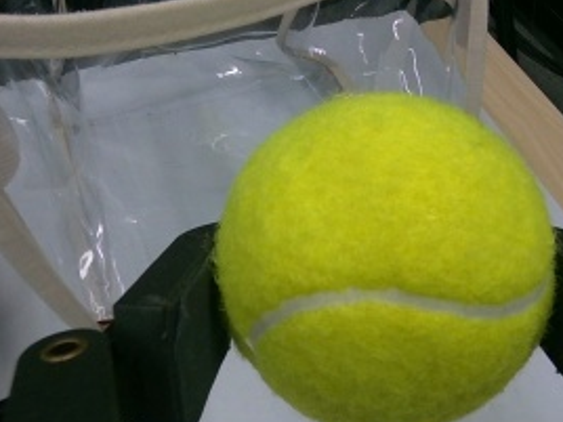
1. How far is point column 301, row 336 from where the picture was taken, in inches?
~2.6 in.
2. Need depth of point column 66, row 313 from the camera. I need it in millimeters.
~212 mm.
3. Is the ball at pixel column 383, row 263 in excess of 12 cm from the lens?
Nope.
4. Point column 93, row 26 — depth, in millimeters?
~119 mm.
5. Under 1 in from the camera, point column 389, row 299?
Nope.
